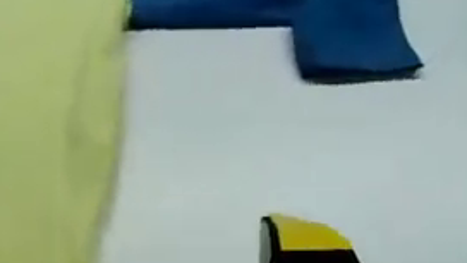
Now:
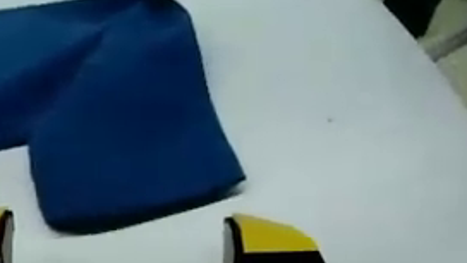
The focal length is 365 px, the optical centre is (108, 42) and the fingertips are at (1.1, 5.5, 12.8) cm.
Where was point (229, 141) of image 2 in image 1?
[413, 44]
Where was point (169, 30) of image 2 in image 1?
out of view
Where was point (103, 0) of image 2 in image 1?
out of view
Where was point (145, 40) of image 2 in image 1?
out of view
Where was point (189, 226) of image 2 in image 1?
[391, 90]
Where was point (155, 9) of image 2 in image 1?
out of view
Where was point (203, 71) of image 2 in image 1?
[397, 0]
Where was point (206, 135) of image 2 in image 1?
[399, 38]
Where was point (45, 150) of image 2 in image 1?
[299, 27]
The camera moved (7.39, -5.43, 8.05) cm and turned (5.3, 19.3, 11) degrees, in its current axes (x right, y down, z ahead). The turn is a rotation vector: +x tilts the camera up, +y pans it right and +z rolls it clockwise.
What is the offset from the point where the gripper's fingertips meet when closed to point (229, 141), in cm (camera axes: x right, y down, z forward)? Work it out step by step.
In image 1: (413, 44)
Lens distortion: too large to triangulate
Depth by eye: about 15.3 cm
Right of the camera: about 5.4 cm
Down from the camera: about 4.4 cm
Offset = (right, down, depth) - fingertips = (5.4, 4.4, 15.3) - (1.1, 5.5, 12.8) = (4.3, -1.1, 2.5) cm
Between the fingers? no
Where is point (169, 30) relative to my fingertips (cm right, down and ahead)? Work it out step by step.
In image 1: out of view, so can't triangulate
Depth by eye: about 19.9 cm
Right of the camera = (x - centre x) * depth / focal length = (169 - 108) * 19.9 / 365 = 3.3 cm
Down from the camera = (y - centre y) * depth / focal length = (30 - 42) * 19.9 / 365 = -0.7 cm
Offset = (right, down, depth) - fingertips = (3.3, -0.7, 19.9) - (1.1, 5.5, 12.8) = (2.2, -6.2, 7.1) cm
Between the fingers? no
